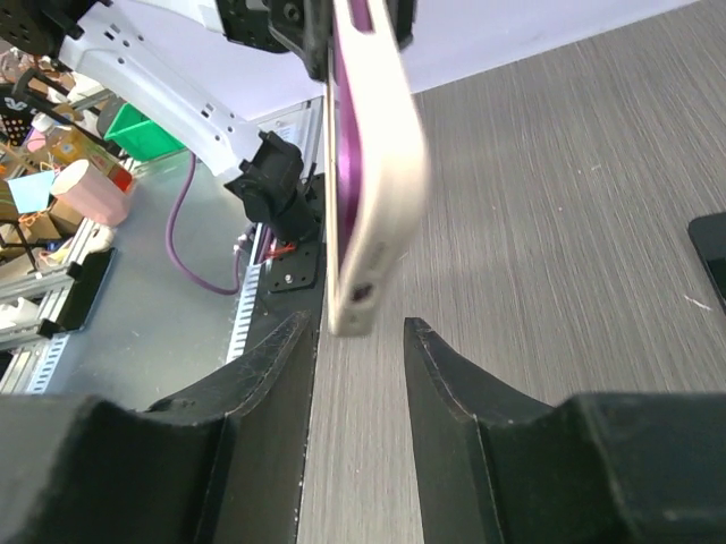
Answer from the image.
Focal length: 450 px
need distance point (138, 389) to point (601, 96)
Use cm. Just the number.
71
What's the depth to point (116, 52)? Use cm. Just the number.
41
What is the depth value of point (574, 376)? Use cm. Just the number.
39
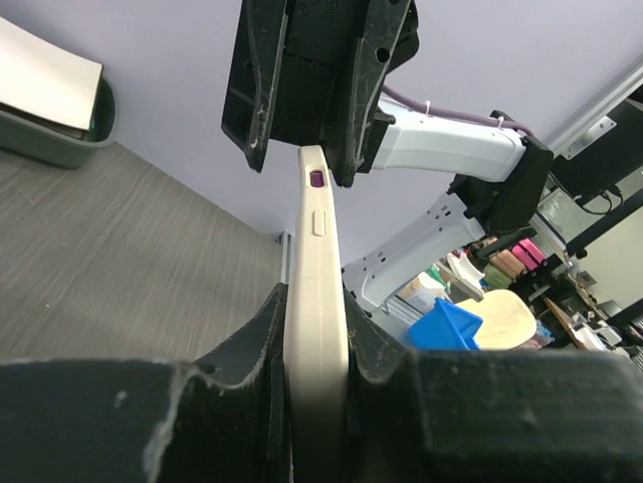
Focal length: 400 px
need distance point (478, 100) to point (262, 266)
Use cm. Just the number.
51
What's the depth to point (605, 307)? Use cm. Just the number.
468
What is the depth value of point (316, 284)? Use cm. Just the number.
9
